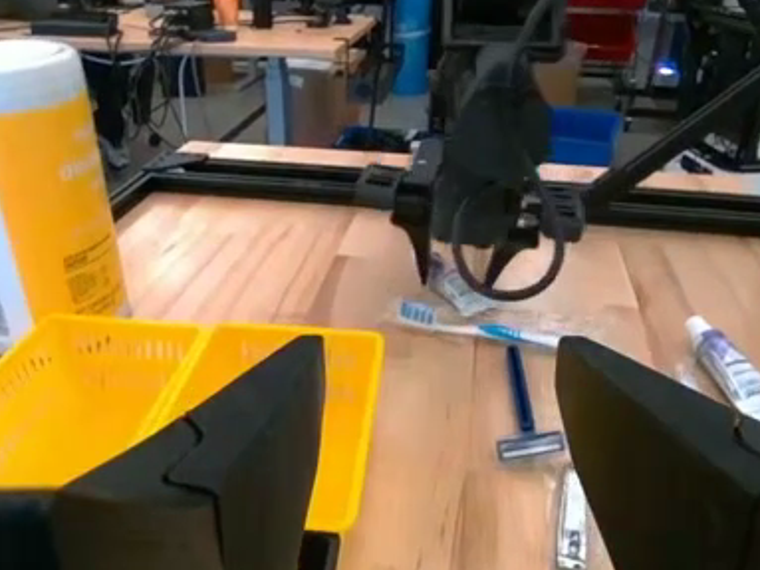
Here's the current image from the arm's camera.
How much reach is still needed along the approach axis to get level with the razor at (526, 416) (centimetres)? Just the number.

26.4

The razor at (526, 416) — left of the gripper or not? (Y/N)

N

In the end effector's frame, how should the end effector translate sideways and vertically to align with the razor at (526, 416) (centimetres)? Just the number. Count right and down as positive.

8.1, 18.5

